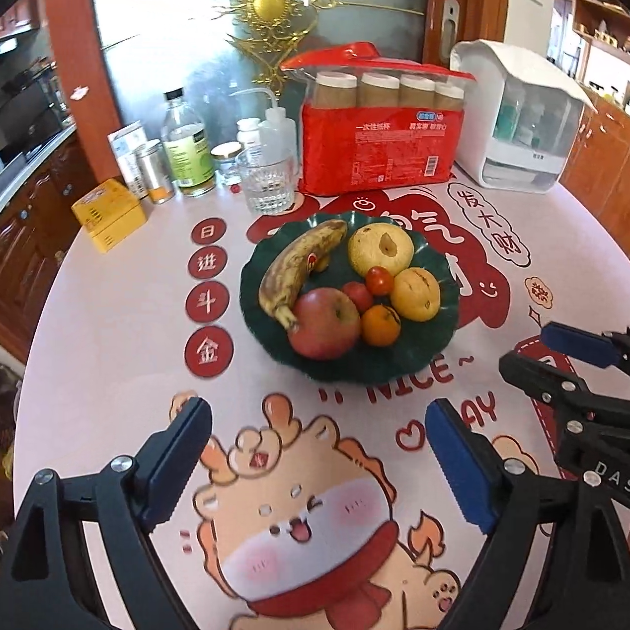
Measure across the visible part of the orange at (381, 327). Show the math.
Actual span ≈ 3.9 cm
Edge pixels: (381, 304), (381, 346)
Span in the image = 346 - 304 = 42 px
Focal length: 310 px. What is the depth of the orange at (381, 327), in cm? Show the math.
Depth = focal length × actual span / span in the image = 310 × 3.9 / 42 = 28.8 cm
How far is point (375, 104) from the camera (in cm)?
33.9
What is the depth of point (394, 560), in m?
0.191
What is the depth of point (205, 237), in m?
0.410
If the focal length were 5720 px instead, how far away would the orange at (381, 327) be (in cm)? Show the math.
Depth = focal length × actual span / span in the image = 5720 × 3.9 / 42 = 531.1 cm
